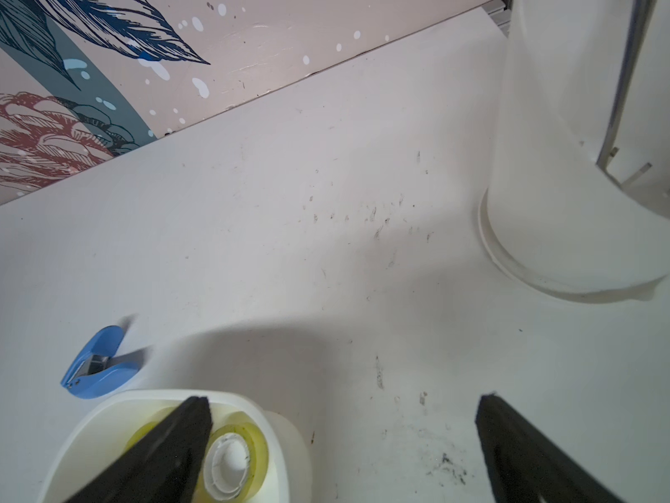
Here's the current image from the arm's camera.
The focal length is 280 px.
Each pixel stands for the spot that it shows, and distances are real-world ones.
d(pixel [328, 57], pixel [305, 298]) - 35.4cm.
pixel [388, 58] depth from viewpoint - 36.4cm.
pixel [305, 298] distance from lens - 25.1cm.
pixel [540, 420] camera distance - 17.2cm.
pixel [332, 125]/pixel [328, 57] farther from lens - Pixel [328, 57].
